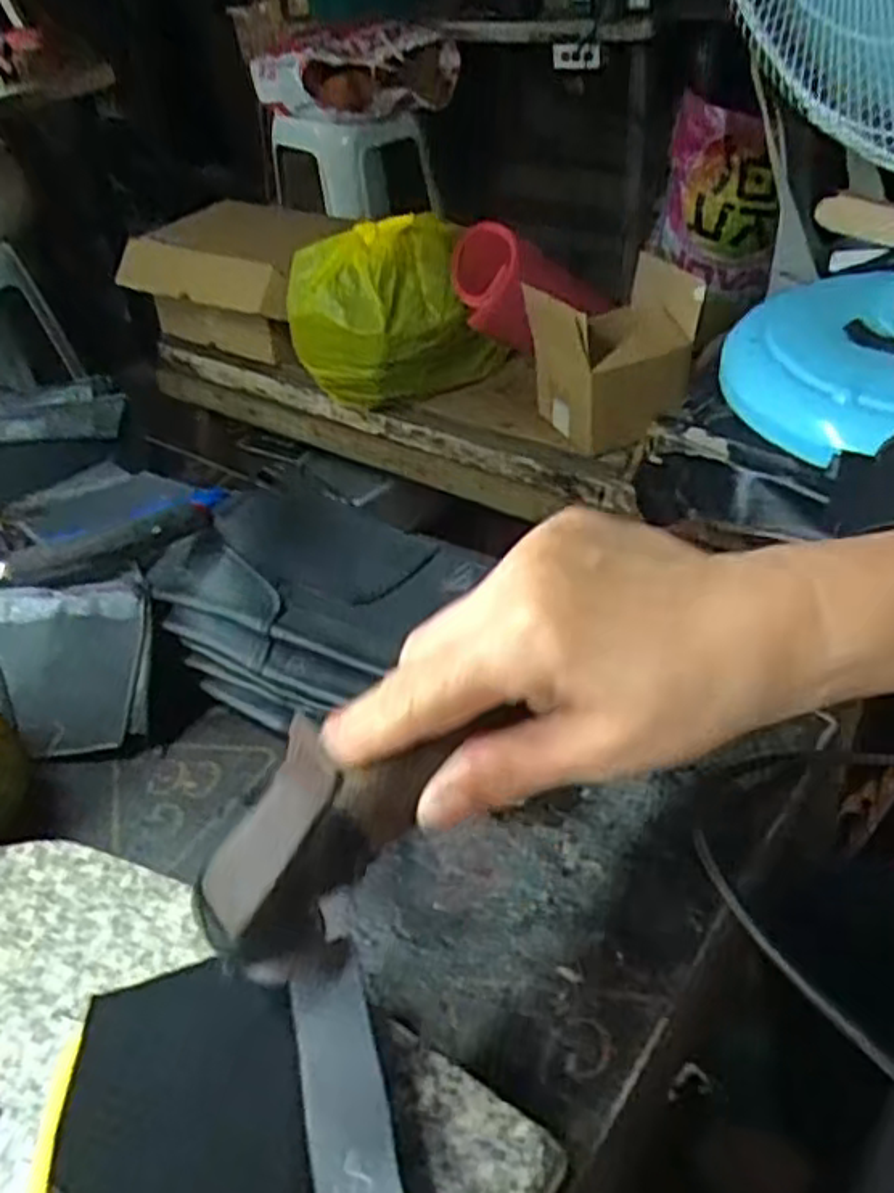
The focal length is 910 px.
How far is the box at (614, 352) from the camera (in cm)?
104.0
